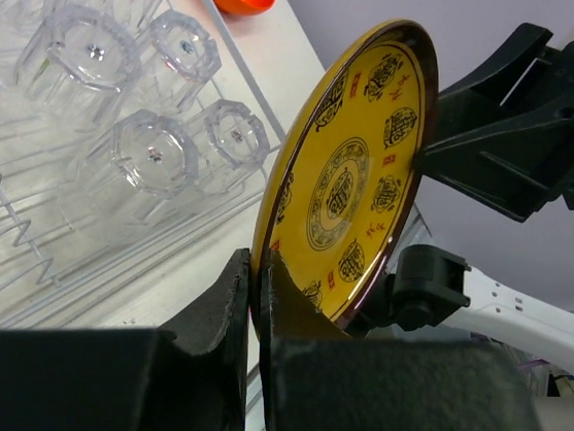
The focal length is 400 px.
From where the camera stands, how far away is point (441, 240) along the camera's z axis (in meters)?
0.776

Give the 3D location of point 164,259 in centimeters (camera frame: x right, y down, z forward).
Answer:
(-11.7, 4.2, 38.0)

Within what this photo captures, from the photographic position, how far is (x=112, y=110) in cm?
29.1

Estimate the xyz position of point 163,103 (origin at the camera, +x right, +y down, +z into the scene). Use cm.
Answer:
(-10.8, -9.8, 34.8)

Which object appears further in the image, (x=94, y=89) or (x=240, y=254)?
(x=94, y=89)

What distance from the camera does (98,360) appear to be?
0.032m

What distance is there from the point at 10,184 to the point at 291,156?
0.285 metres

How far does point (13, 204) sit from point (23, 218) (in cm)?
1.2

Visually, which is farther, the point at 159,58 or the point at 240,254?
the point at 159,58

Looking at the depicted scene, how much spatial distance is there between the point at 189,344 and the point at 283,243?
10.2 cm

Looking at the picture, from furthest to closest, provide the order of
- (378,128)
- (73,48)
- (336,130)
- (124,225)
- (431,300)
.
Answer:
(431,300), (124,225), (73,48), (378,128), (336,130)

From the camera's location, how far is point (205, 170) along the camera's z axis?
33.0cm

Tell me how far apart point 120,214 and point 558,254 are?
68.6 centimetres

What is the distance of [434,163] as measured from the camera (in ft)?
0.740

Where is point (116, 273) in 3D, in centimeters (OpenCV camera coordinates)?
(-14.8, 5.1, 34.4)

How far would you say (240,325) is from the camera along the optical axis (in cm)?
9.8

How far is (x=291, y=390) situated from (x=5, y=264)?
0.331m

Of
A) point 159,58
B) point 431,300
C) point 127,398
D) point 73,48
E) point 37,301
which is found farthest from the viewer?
point 431,300

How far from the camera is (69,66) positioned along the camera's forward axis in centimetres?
25.2

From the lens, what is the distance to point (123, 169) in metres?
0.260

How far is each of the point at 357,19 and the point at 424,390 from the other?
2.455 ft

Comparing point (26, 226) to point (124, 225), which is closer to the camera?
point (26, 226)

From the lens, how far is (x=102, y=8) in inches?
12.27
